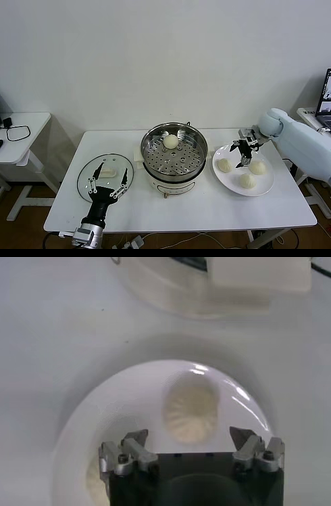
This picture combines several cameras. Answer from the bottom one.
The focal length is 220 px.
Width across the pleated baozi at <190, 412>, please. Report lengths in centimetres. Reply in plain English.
It measures about 7.7 centimeters.
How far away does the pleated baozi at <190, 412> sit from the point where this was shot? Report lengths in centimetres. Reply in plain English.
29.7 centimeters or so.
